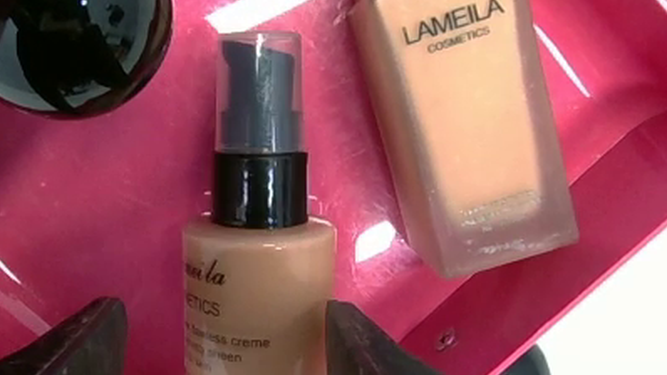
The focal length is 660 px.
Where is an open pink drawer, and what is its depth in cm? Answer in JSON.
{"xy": [41, 251], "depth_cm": 18.0}
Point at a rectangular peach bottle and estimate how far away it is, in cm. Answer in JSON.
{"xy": [463, 101], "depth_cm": 13.9}
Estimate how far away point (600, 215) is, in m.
0.149
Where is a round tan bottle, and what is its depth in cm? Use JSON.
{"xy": [255, 318], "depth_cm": 14.6}
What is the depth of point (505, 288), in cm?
15.7
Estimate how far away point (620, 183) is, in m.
0.151
